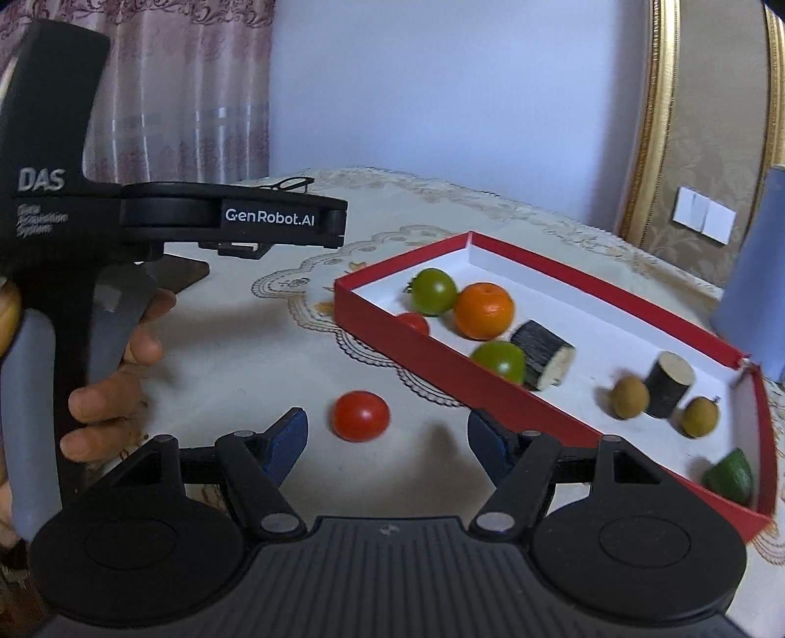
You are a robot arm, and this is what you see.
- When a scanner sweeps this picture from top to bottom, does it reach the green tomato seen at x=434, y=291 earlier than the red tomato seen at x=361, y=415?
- Yes.
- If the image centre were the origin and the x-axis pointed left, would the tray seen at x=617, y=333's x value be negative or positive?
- Negative.
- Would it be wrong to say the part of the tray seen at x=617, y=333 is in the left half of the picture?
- Yes.
